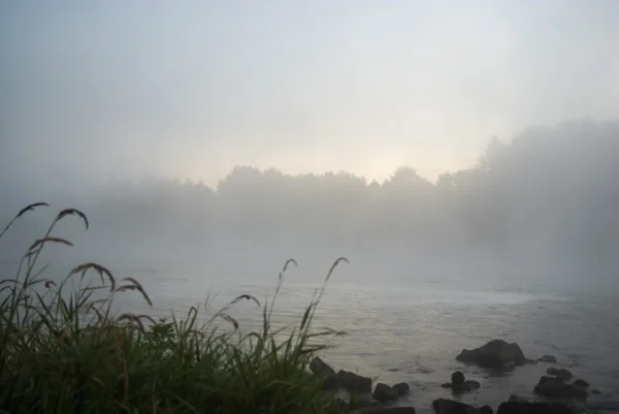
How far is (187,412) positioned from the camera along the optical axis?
4.61 metres

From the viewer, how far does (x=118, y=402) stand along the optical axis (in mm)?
4156

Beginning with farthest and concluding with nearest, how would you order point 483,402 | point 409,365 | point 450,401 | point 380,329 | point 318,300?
point 380,329
point 409,365
point 483,402
point 450,401
point 318,300

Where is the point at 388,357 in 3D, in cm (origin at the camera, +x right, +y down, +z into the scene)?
(577, 1101, 4150)

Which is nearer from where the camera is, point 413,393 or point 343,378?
point 343,378

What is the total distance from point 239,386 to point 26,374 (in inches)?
66.4

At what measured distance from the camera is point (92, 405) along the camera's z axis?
4.21 m

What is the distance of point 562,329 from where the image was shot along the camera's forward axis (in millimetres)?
71938

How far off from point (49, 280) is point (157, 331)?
134 cm

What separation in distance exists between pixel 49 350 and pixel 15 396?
0.80 meters

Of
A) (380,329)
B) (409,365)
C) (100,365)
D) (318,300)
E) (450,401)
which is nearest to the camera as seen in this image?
(100,365)

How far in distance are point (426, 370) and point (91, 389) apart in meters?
32.6

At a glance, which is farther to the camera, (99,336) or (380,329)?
(380,329)

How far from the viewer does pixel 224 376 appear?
5039 mm

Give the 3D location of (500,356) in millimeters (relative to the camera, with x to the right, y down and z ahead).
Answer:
(11238, 8784, 33344)

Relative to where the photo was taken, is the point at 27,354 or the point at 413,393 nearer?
the point at 27,354

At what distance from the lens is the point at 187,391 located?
15.7 feet

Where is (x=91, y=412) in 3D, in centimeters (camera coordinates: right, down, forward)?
(-165, 155, 428)

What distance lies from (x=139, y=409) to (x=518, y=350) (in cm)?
3559

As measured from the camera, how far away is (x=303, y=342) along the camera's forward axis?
514cm

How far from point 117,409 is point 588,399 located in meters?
25.5

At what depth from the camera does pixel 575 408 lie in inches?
856

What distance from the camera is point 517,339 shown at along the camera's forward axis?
59.9 meters
